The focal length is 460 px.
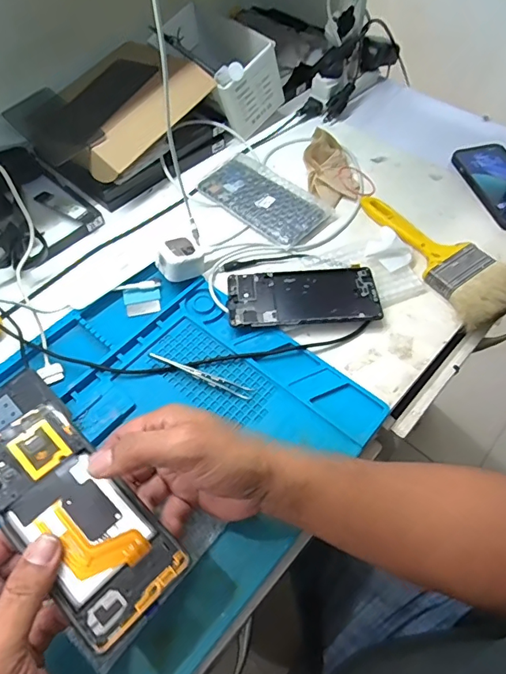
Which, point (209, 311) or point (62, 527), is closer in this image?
point (62, 527)

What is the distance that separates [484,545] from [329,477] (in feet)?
0.400

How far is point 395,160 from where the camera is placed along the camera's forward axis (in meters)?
0.645

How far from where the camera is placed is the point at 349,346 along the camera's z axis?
0.468 m

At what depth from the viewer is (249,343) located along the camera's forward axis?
1.524ft

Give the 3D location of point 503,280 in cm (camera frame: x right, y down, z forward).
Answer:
(26.6, -6.0, 48.4)

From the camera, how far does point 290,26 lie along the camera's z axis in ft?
2.622

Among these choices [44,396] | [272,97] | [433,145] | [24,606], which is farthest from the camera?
[433,145]

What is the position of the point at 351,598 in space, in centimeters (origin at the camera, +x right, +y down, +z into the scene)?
(11.1, 29.6, 51.5)

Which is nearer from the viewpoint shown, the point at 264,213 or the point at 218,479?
the point at 218,479

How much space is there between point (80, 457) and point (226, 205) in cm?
37.1

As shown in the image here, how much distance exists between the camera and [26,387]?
422 millimetres

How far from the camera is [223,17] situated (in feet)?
2.388

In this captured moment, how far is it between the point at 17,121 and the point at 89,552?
539 millimetres

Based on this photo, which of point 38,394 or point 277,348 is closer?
point 38,394

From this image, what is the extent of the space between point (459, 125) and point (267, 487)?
25.89 inches

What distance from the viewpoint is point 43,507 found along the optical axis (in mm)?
305

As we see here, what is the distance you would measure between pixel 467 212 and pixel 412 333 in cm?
21.2

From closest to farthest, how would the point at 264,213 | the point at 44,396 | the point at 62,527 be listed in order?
the point at 62,527 → the point at 44,396 → the point at 264,213

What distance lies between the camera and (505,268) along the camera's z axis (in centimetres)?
49.1

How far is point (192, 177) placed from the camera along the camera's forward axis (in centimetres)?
62.2

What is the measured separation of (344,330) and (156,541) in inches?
10.76

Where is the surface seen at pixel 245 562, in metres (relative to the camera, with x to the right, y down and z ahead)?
(-0.006, 0.179, 0.361)
